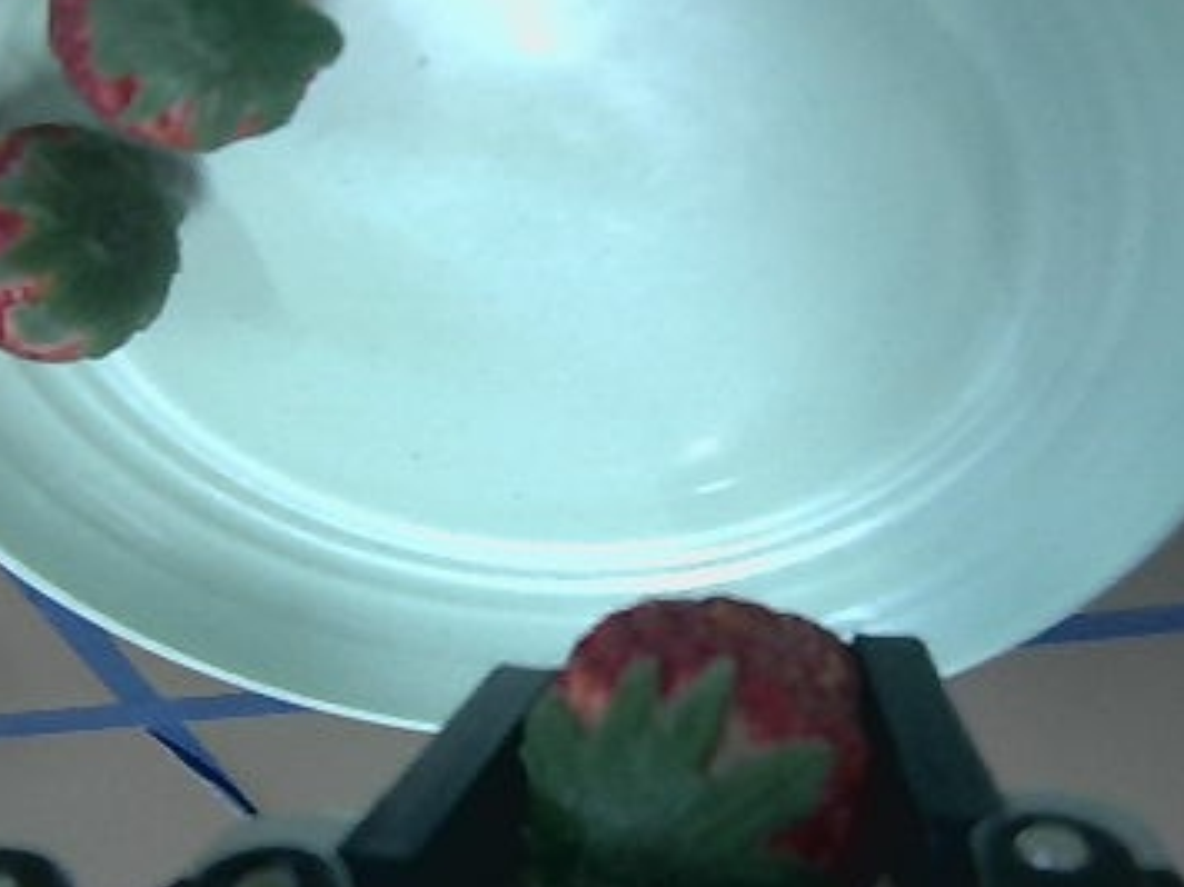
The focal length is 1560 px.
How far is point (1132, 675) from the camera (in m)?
0.31
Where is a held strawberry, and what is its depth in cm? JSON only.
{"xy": [698, 825], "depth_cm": 12.1}
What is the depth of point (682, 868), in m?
0.12
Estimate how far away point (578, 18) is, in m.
0.19
